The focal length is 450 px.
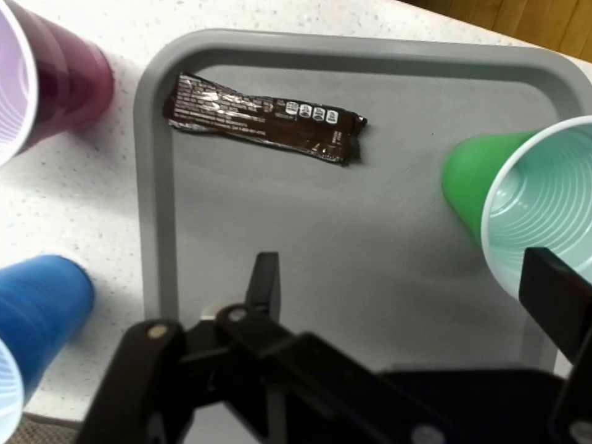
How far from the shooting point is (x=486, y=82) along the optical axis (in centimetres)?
29.7

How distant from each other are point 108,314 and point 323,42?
24.8 cm

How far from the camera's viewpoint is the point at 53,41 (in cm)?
22.1

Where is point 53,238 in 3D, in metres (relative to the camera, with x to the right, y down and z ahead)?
(-0.172, 0.012, 0.330)

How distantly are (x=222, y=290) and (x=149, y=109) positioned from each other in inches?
5.37

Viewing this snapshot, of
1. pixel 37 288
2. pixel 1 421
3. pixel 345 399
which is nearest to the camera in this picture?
pixel 345 399

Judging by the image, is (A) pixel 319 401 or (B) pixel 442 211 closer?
(A) pixel 319 401

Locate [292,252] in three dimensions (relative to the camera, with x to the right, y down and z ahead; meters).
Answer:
(-0.002, 0.022, 0.328)

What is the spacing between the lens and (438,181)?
31.2cm

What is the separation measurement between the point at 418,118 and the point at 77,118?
210 millimetres

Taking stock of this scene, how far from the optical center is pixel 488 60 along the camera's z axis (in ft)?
0.939

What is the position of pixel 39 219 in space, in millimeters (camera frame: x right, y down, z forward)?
(-180, -1, 326)

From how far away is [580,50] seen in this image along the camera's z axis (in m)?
1.054

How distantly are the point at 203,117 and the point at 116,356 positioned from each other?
0.212 m

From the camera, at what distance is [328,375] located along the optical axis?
0.285 ft

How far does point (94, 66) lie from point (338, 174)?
16.4 centimetres

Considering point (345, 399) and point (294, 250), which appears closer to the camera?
point (345, 399)

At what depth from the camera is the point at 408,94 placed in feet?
0.979

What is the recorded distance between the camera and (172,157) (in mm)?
311

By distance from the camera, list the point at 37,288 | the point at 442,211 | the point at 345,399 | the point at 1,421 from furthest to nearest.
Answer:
1. the point at 442,211
2. the point at 37,288
3. the point at 1,421
4. the point at 345,399

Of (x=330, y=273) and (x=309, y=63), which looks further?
(x=330, y=273)

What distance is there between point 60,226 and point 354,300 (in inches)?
8.55

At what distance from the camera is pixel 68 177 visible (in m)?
0.318
